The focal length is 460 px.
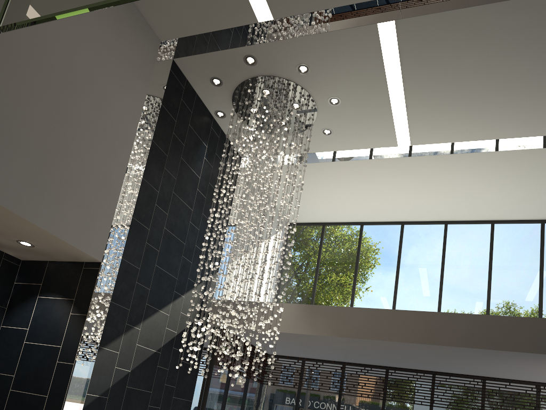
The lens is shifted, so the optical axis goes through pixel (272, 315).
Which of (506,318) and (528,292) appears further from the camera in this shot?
(528,292)

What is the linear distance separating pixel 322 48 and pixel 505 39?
2.10 m

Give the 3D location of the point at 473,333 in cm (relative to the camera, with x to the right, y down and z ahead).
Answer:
(282, 26, 649)

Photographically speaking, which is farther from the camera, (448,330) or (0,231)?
(448,330)

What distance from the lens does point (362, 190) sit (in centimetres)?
885

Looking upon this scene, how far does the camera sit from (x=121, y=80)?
17.9 feet

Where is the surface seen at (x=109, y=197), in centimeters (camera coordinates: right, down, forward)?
(-192, -138, 539)

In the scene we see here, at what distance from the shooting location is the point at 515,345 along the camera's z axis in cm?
625

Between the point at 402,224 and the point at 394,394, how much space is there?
3.59 m

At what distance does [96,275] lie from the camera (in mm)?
5320

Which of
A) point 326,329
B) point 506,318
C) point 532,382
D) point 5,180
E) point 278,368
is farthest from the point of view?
point 278,368

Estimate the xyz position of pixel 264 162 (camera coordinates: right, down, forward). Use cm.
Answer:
(-12, -222, 666)

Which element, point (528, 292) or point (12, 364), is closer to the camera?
point (12, 364)

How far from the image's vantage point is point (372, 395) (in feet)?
29.3

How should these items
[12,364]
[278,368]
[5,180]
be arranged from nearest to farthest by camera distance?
[5,180], [12,364], [278,368]

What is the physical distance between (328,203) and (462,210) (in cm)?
262

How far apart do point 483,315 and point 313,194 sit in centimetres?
430

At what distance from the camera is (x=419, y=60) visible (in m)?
5.70

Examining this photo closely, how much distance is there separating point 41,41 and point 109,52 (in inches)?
38.4

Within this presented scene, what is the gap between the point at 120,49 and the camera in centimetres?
541

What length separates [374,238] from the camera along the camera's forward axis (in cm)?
992

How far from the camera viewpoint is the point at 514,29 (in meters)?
5.09

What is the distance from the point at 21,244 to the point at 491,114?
6314mm
